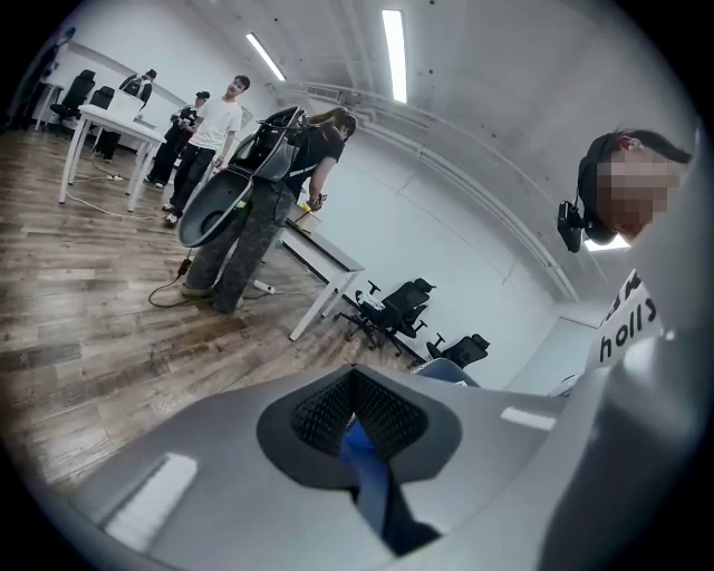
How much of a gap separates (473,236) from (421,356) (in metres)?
2.217

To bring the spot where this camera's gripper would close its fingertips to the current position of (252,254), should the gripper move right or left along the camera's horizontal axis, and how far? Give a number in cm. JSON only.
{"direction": "left", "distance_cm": 59.0}

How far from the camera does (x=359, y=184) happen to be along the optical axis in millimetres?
2852

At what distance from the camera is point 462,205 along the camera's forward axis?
2.468 metres

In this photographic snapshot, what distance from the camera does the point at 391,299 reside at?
7.376ft

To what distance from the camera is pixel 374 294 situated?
109.72 inches

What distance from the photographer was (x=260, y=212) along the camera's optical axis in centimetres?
81.4

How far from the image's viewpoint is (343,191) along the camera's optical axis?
2921mm

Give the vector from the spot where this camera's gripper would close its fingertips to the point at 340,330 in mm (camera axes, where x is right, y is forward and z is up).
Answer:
(-133, 1811, -531)

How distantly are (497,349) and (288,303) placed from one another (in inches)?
132.07

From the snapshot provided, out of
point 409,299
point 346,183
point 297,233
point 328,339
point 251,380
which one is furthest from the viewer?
point 346,183

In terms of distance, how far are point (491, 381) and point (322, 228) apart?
4.191 m

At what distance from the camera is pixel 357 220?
2862mm

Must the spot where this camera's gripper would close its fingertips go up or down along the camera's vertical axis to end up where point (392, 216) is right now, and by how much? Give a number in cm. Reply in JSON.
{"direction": "up", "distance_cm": 115.2}

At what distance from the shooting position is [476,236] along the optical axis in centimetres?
241.9

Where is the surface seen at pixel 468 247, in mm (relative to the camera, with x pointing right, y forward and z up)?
(1945, 2453, 568)

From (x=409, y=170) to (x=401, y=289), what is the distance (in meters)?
2.208

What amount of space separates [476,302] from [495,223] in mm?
1448

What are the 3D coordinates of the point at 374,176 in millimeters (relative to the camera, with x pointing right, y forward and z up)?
(421, 2794, 1923)

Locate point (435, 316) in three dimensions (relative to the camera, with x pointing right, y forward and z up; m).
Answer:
(1.380, 2.558, -0.579)

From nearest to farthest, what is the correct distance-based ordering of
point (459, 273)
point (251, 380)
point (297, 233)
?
point (251, 380)
point (297, 233)
point (459, 273)

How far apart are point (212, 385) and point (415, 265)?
277.8 cm

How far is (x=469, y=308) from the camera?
2427 mm

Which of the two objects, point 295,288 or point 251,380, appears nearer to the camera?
point 251,380

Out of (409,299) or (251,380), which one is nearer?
(251,380)

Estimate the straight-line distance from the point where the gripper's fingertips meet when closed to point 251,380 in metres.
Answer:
0.984

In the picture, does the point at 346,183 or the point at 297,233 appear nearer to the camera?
the point at 297,233
